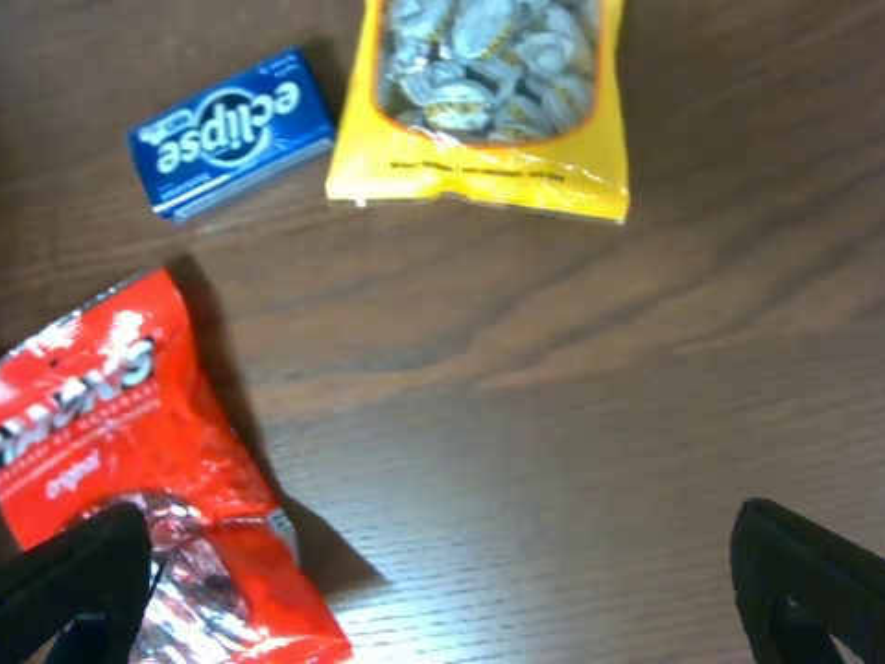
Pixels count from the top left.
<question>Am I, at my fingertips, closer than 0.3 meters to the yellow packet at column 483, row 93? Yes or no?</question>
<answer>yes</answer>
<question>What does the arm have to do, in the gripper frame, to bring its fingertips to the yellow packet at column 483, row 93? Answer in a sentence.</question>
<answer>Move 0.018 meters to the right, 0.059 meters up and 0.157 meters forward.</answer>
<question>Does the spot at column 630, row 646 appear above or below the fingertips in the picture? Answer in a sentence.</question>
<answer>The spot at column 630, row 646 appears below the fingertips in the picture.</answer>
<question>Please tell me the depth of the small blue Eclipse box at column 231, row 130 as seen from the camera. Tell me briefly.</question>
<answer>It's roughly 0.226 meters from the lens.</answer>
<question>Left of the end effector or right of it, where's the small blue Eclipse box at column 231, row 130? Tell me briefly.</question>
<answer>I'd say left.</answer>
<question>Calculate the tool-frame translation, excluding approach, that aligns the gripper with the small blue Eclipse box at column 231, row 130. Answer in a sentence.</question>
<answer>Move the gripper 0.077 meters to the left and 0.046 meters up.</answer>
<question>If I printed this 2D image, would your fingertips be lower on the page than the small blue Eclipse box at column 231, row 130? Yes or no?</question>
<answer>Yes.</answer>
